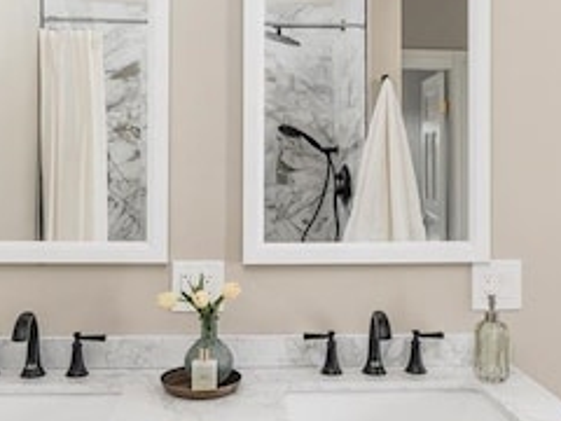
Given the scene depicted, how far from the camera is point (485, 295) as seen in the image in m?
2.03

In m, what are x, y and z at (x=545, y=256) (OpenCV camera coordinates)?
(0.68, 0.11, 2.04)

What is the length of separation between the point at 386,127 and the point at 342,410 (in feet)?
2.25

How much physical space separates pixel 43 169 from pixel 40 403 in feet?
1.82

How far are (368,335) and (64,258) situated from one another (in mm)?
781

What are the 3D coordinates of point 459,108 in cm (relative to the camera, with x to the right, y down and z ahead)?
(45, -26, 198)

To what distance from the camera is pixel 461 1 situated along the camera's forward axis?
1.95m

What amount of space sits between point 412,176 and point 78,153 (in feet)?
2.76

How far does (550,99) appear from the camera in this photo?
6.59 ft

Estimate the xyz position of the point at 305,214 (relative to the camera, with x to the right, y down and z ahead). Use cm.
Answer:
(6, 0, 197)

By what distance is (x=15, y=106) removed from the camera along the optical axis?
1911 mm

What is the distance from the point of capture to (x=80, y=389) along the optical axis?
6.02 ft

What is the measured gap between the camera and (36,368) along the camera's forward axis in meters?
1.88

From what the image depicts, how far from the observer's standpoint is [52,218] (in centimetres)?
194

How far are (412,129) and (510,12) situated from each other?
0.40 m

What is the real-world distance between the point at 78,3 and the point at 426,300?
116cm

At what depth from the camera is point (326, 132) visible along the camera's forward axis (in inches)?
76.7

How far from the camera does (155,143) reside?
1924 millimetres
